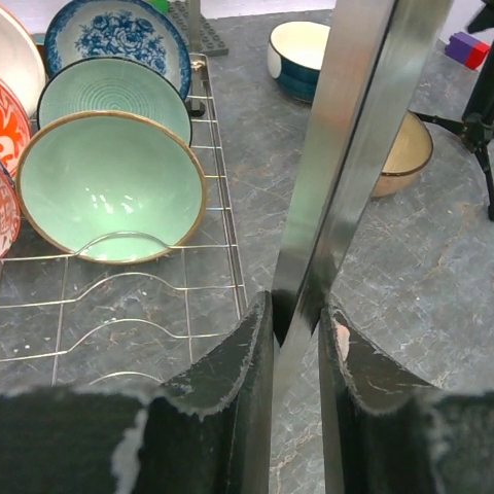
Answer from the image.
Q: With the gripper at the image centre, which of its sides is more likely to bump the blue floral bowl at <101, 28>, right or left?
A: Left.
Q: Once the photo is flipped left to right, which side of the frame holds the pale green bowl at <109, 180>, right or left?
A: Right.
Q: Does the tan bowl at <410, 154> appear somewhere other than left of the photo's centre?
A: Yes.
